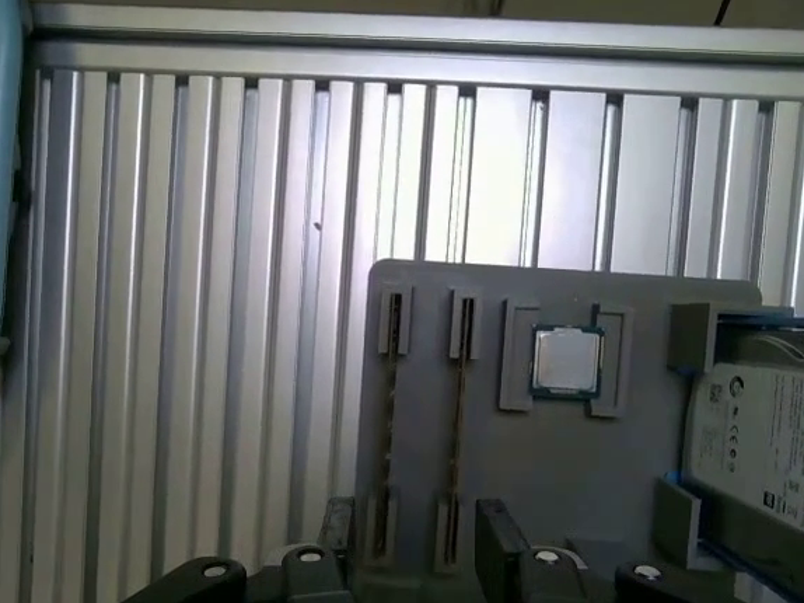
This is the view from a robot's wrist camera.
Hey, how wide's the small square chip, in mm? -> 34 mm
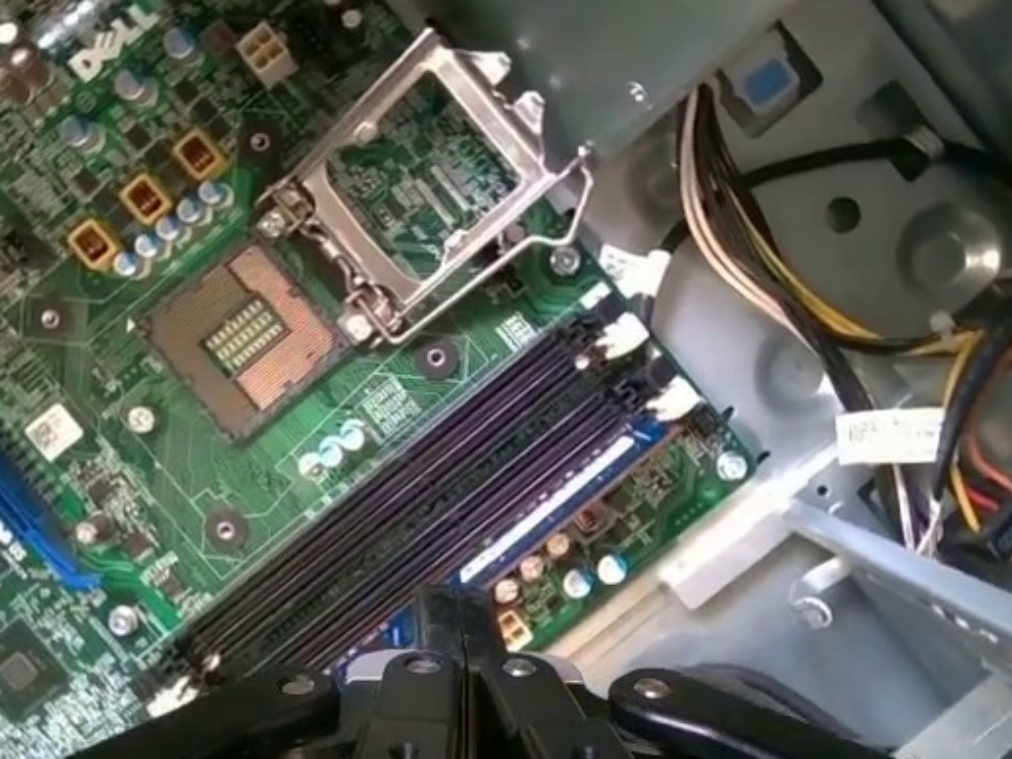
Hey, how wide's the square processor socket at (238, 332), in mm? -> 40 mm
